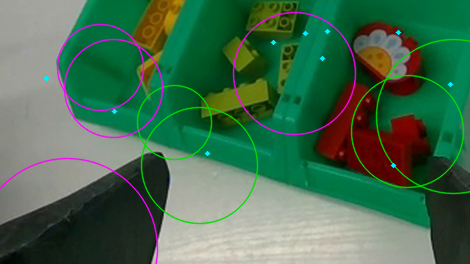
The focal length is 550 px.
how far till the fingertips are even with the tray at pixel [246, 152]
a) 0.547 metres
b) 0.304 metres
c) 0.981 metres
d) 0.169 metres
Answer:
d) 0.169 metres
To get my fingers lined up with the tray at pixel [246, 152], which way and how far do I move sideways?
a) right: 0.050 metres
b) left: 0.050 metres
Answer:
b) left: 0.050 metres
